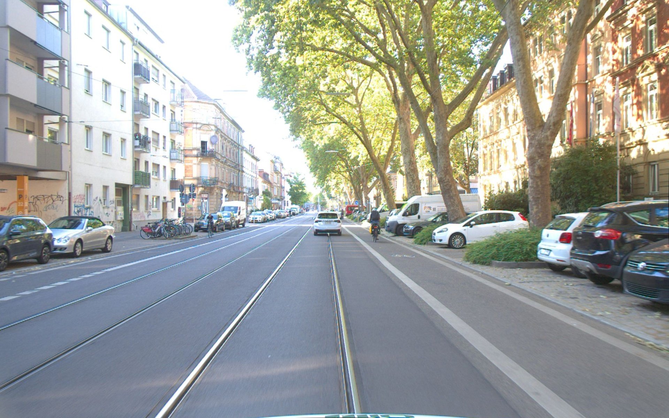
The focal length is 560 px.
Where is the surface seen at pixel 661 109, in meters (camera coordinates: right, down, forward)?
(16.13, -4.57, 28.18)

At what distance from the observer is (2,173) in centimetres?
2613

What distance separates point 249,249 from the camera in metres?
22.6

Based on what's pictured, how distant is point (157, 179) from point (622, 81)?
3734cm

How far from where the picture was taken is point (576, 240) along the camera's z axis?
11.6 m

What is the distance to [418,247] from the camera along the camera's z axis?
24.7 metres

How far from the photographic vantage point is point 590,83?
119 feet

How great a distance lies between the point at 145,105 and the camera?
47764 mm

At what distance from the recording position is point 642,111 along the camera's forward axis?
29.9m

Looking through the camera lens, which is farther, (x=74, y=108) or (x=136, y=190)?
(x=136, y=190)

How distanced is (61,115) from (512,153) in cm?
3754

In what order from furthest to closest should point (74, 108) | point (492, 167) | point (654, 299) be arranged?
point (492, 167), point (74, 108), point (654, 299)

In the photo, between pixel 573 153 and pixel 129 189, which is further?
pixel 129 189

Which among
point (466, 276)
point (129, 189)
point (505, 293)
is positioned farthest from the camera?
point (129, 189)

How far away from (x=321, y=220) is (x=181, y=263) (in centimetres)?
1744

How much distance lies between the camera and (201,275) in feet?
43.8

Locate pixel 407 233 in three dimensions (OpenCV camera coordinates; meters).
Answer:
(3.94, 1.52, 32.56)

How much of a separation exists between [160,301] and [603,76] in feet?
108

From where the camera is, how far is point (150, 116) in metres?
45.7

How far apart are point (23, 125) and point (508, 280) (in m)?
25.6

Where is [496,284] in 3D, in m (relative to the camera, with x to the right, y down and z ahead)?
(3.44, 1.64, 12.33)

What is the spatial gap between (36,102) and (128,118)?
16.5 meters
